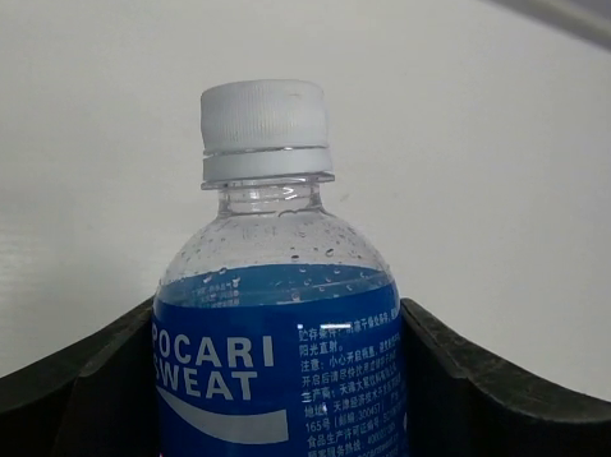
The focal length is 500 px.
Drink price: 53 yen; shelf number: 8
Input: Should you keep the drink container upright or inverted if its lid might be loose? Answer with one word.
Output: Upright
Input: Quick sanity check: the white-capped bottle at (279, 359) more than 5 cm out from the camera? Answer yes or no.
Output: Yes
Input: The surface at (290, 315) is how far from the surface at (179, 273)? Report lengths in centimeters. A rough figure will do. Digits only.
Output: 3
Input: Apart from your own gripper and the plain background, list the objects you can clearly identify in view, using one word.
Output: Bottle
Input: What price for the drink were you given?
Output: 53 yen
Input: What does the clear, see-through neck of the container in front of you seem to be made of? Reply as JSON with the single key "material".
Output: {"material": "plastic"}
